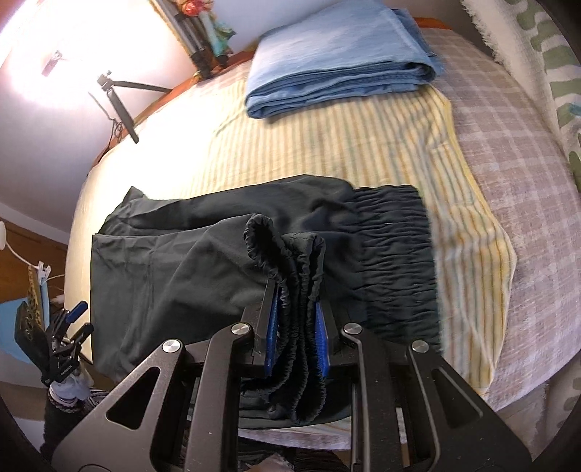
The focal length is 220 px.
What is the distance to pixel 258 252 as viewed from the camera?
9.1cm

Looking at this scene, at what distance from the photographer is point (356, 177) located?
19.4 centimetres

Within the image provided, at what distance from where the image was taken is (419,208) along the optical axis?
134 millimetres

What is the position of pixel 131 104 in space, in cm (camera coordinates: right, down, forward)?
(-43.2, -35.2, 42.4)

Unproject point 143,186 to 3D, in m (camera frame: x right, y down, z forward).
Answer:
(-0.246, -0.080, 0.316)

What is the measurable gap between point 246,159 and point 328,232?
5.95 inches

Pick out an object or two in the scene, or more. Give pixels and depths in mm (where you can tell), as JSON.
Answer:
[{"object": "checked cover", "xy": [516, 174]}, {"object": "black pants", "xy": [174, 269], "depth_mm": 210}, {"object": "folded blue cloth", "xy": [341, 54], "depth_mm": 210}, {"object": "ruched waistband", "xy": [396, 247], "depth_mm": 129}]

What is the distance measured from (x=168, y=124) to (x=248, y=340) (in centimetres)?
43.7

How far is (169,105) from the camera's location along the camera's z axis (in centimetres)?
39.0

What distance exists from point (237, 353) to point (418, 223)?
0.423 feet

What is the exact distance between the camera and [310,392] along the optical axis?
0.348 ft

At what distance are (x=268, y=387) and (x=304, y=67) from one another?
1.011ft

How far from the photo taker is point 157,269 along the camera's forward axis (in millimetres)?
221

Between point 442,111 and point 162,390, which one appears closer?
point 162,390

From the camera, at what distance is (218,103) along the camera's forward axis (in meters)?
0.313

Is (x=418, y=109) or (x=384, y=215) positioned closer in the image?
(x=384, y=215)

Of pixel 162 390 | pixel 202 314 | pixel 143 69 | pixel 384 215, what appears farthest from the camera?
pixel 143 69

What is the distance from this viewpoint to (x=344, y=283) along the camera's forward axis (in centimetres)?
13.4
